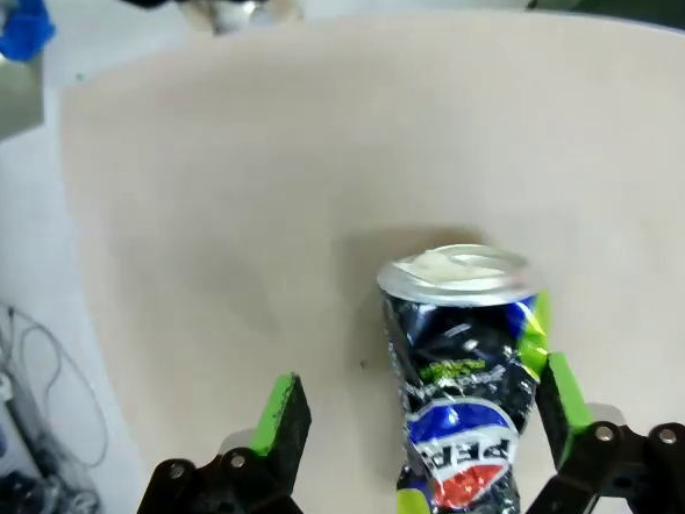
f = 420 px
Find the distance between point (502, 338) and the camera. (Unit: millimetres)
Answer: Looks like 117 millimetres.
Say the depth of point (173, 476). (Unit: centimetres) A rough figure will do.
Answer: Point (173, 476) sits about 9 centimetres away.
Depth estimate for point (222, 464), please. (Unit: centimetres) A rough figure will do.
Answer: It's roughly 10 centimetres from the lens.
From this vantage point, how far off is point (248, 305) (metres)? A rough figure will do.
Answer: 0.17 metres, roughly.
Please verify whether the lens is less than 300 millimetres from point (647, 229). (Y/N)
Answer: Y
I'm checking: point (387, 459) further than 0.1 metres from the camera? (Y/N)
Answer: Y
